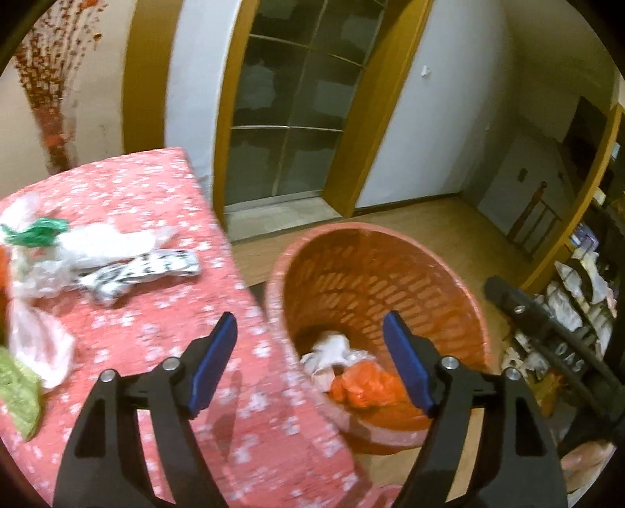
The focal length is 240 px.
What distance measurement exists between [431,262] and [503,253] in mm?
3123

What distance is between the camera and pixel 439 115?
59.54 inches

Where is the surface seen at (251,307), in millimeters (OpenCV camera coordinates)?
(-46, 40, 180)

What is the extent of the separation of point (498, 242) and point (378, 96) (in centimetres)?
271.1

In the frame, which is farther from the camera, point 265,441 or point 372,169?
point 372,169

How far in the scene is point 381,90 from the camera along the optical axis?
1154mm

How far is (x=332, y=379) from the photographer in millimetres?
380

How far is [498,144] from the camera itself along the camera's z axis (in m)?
2.755

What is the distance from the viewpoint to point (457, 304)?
0.292 meters

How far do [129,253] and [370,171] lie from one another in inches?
62.91

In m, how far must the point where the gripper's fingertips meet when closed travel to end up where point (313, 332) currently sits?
0.334

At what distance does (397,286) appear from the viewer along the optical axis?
36.9cm

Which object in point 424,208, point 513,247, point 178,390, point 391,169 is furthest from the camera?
point 513,247

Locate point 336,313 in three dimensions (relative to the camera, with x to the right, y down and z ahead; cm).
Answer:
(4.8, 10.5, 43.3)

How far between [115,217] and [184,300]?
149 millimetres

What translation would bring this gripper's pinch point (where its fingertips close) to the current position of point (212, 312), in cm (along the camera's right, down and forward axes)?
(-7.4, 0.8, 3.6)

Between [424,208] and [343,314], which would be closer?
[343,314]

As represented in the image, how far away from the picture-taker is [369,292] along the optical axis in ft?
1.291

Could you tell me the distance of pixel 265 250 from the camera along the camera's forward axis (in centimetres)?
133.9

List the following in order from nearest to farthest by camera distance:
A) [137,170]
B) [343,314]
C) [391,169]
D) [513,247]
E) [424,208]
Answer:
[137,170]
[343,314]
[391,169]
[424,208]
[513,247]

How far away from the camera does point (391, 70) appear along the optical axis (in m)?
1.043

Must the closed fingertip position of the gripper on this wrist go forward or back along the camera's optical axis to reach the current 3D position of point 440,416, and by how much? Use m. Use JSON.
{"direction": "back", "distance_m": 0.083}

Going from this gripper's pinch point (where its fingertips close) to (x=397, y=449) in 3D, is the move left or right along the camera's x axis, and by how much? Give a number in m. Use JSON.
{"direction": "right", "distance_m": 0.071}

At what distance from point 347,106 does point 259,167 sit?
720mm

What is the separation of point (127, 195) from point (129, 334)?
19.8 centimetres

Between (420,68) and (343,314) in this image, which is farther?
(420,68)

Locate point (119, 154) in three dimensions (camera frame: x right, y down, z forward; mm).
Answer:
(-667, -355, 582)
